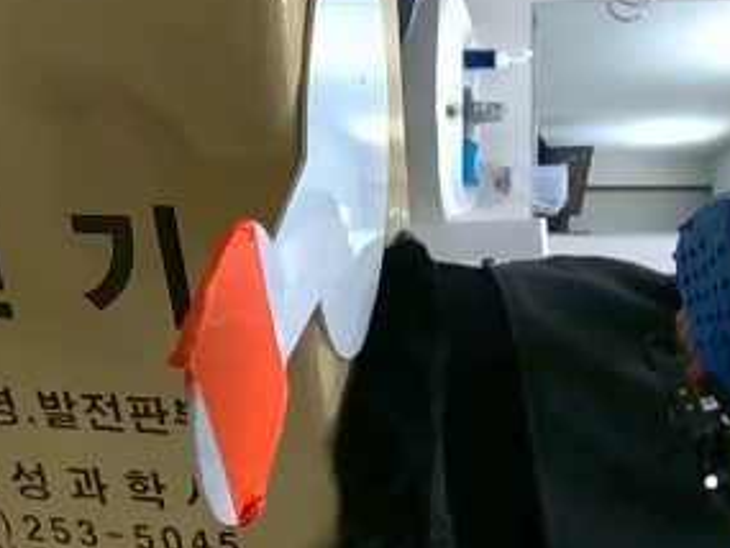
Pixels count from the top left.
the surface at (692, 37) further from lens than the surface at (265, 142)
yep
camera to the surface at (554, 60) distance pls
Report lengths in cm. Number only.
290.1
Determine whether the surface at (44, 272) is positioned farther from the camera than the surface at (528, 19).
nope
Can you tell if the surface at (405, 282) is closer to the camera than the surface at (234, 329)?
nope
Length of the straight line joining the surface at (528, 19) and the surface at (405, 282) (cm)? Number only.
268.4
